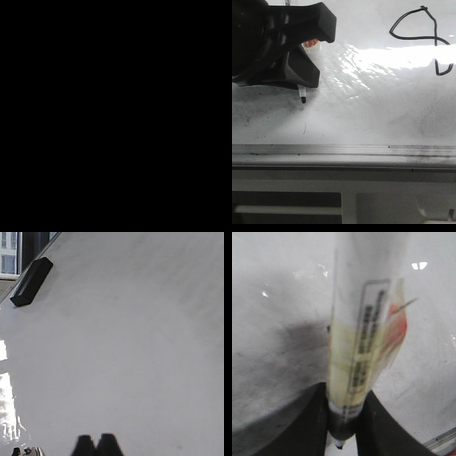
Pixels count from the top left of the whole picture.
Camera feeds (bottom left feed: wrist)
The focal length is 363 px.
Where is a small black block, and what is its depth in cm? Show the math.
Location: (32, 281)
Edge pixels: (16, 305), (44, 257)
Size in the image = √((44 − 16)² + (305 − 257)²) = 56 px
True size ≈ 12.1 cm
Distance from the camera = focal length × true size ÷ size in the image = 363 × 12.1 ÷ 56 = 78.4 cm
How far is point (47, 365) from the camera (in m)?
0.591
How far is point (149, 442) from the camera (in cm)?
39.3
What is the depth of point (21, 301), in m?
0.762
